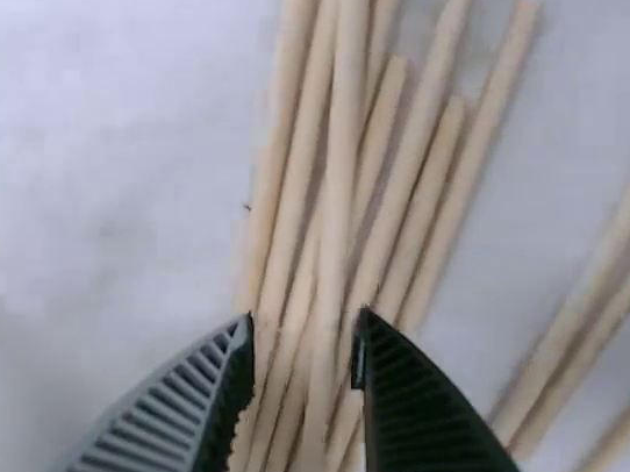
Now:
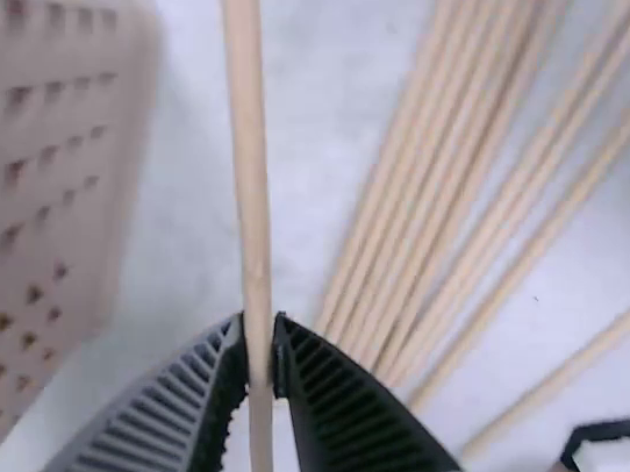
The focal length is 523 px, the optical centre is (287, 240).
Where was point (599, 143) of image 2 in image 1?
[549, 325]
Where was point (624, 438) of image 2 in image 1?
out of view
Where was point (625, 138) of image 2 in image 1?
[585, 317]
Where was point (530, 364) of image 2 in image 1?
out of view
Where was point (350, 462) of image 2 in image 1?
on the gripper
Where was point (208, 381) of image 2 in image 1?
on the gripper
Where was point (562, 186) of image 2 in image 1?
[507, 378]
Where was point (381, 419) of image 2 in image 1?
on the gripper
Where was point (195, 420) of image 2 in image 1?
on the gripper
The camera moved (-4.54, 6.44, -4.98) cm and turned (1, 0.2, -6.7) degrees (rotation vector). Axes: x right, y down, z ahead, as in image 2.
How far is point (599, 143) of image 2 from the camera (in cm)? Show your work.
Same point in image 1: (549, 325)
Lens distortion: small
Corrected for the turn = (549, 325) rotated by (-1, -0.2, 6.7) degrees = (535, 364)
Parallax in y = 364 - 143 = 221 px
Pixels from centre = 364 - 240 = 124 px
Depth = (focal length × move down - pixels from centre × move ahead) / parallax = (523 × 6.44 - 124 × (-4.98)) / 221 = (3368.12 - (-617.52)) / 221 = 3985.64 / 221 = 18.0 cm
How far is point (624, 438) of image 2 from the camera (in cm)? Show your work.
Same point in image 1: out of view, so can't triangulate
Estimated depth ≈ 21.7 cm
